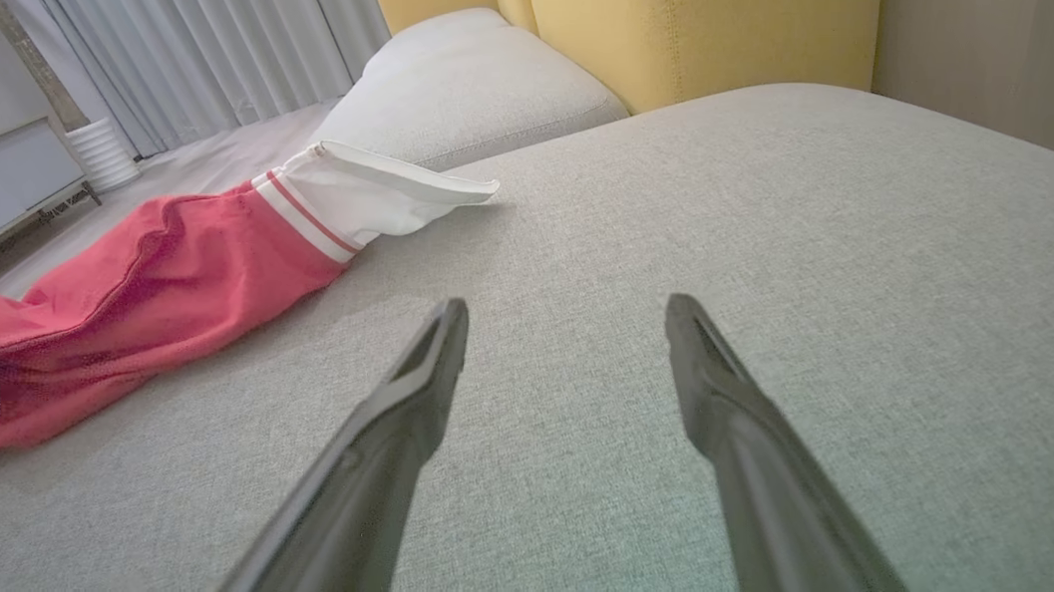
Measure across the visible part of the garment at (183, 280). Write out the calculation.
Actual span ≈ 9.4 cm
Endpoints: (147, 202), (216, 351)
Span in pixels = √((216 − 147)² + (351 − 202)²) = 164 px
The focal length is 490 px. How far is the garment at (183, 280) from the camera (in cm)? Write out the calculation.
Distance = focal length × actual span / span in pixels = 490 × 9.4 / 164 = 28.1 cm
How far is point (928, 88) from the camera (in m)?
0.618
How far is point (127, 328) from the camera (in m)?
0.262
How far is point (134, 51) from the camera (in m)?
3.231
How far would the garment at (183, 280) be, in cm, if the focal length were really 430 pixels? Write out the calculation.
Distance = focal length × actual span / span in pixels = 430 × 9.4 / 164 = 24.6 cm
